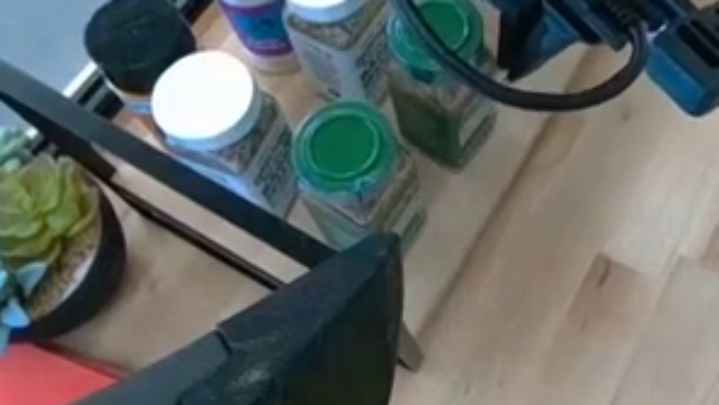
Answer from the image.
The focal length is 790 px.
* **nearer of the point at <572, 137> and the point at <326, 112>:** The point at <326, 112>
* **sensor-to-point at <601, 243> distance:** 18 inches
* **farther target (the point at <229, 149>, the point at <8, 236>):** The point at <8, 236>
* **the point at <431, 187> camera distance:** 17 inches
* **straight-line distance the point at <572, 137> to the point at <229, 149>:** 9 inches
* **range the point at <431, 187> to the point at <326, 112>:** 4 inches
